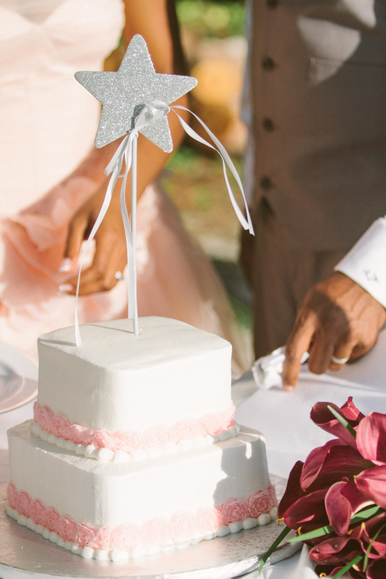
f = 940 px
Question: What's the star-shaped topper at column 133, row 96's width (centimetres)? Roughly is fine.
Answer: 12 cm

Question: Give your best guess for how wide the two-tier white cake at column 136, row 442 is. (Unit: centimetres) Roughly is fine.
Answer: 27 cm

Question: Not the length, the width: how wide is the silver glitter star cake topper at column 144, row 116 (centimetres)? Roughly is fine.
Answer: 14 cm

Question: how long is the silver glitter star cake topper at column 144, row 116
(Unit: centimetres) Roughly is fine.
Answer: 33 cm

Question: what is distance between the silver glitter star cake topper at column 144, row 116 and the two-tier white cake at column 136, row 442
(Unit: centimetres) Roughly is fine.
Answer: 35 cm

